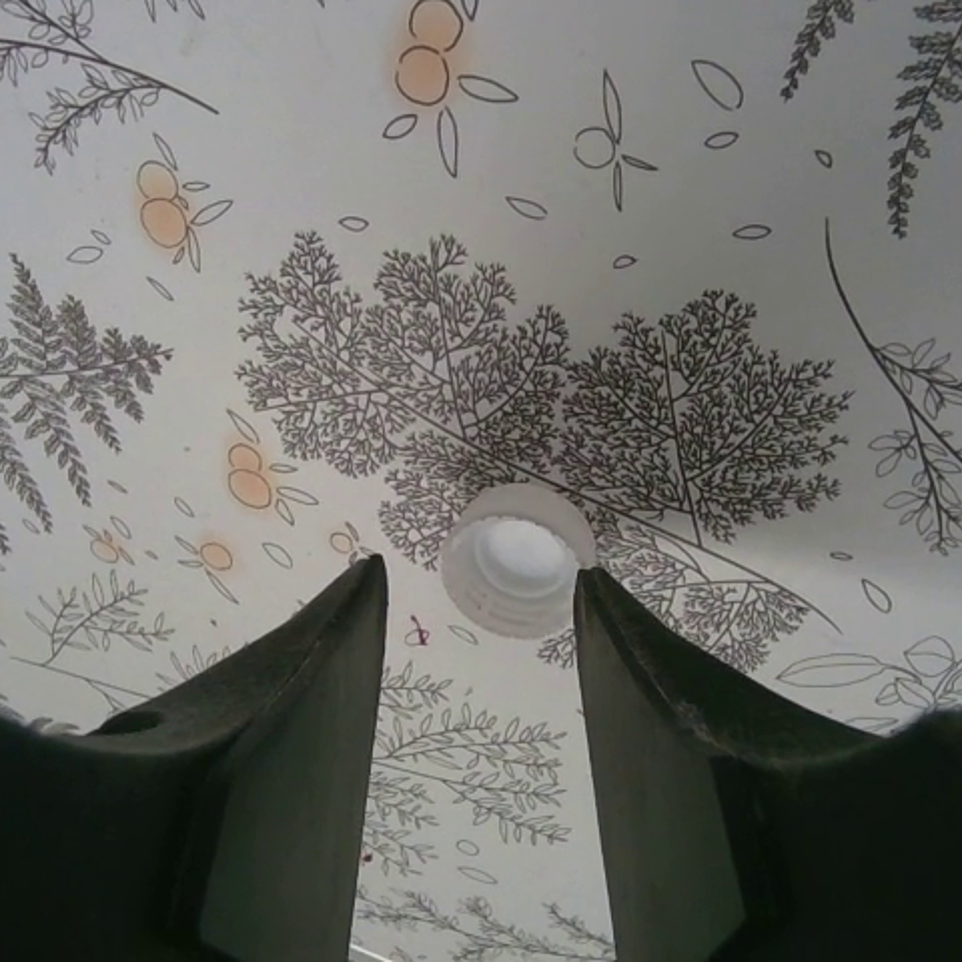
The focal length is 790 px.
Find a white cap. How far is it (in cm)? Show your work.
Pixel: (520, 560)
Edges: (485, 625), (552, 491)
Size in the image = √((552 − 485)² + (625 − 491)²) = 150 px
True size ≈ 3.3 cm
Depth = focal length × true size ÷ size in the image = 790 × 3.3 ÷ 150 = 17.4 cm
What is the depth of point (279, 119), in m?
0.142
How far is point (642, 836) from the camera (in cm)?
8.2
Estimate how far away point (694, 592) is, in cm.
16.3
